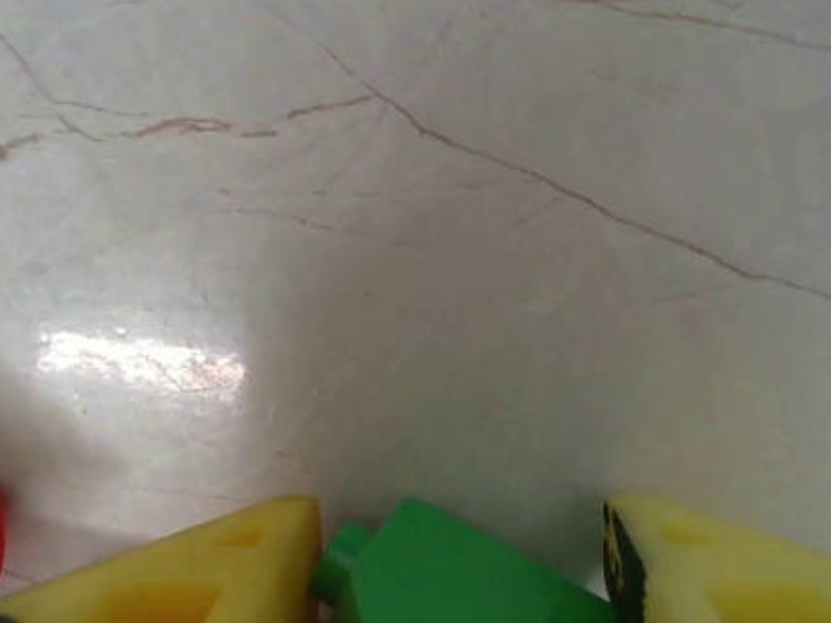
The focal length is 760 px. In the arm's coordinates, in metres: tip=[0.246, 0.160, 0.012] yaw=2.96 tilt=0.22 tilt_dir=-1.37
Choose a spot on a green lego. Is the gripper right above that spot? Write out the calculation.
Green lego: pixel (446, 622)
Spot straight below the gripper: (460, 535)
Gap right in the image ≈ -0.001 m
Gap up in the image ≈ 0.001 m
Image right, in the arm's axes = (cos(yaw), sin(yaw)) = (cos(2.96), sin(2.96)) = (-0.984, 0.181)
Image up, in the arm's axes = (-sin(yaw), cos(yaw)) = (-0.181, -0.984)
Move = gap right · image right + gap up · image up = -0.001 · (-0.984, 0.181) + 0.001 · (-0.181, -0.984) = (0.001, -0.001) m
New position = tip + move = (0.246, 0.160) + (0.001, -0.001) = (0.247, 0.159) m
Length of the move = √(0.001² + (-0.001)²) = 0.001 m
Lined up (within 0.02 m)? 0.001 < 0.02, so yes
